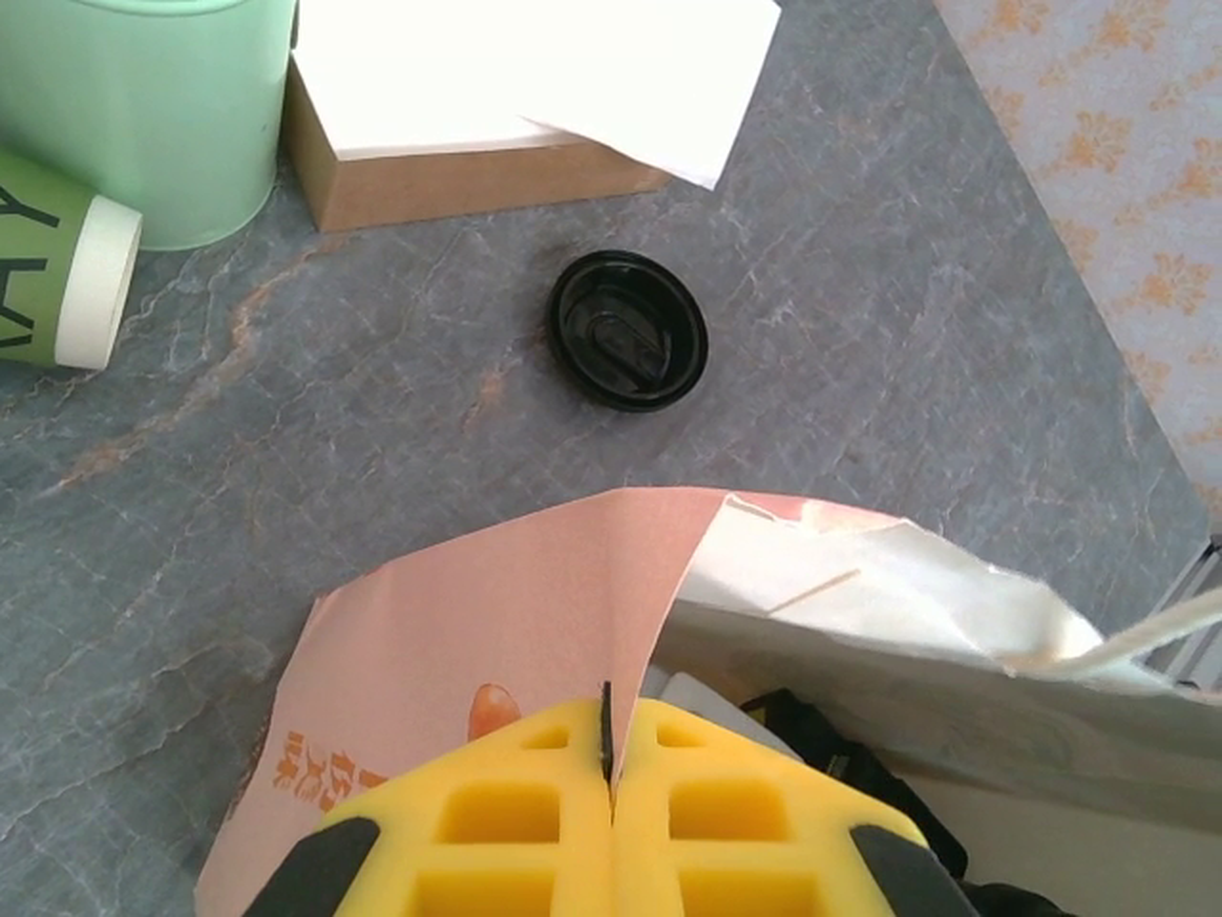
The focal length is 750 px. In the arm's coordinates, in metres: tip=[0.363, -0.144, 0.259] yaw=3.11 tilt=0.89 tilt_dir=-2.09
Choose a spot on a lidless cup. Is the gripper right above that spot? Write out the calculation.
Lidless cup: at (58, 260)
Where the gripper would land: (319, 711)
Error right in the picture ≈ -0.104 m
Error up in the picture ≈ 0.141 m
Picture right, in the arm's axes = (cos(yaw), sin(yaw)) = (cos(3.11), sin(3.11)) = (-1.000, 0.032)
Picture up, in the arm's axes = (-sin(yaw), cos(yaw)) = (-0.032, -1.000)
Move = error right · picture right + error up · picture up = -0.104 · (-1.000, 0.032) + 0.141 · (-0.032, -1.000) = (0.099, -0.144) m
Goal = tip + move = (0.363, -0.144) + (0.099, -0.144) = (0.462, -0.288) m
Length of the move = √(0.099² + (-0.144)²) = 0.175 m
Lined up (within 0.02 m)? 0.175 ≥ 0.02, so no
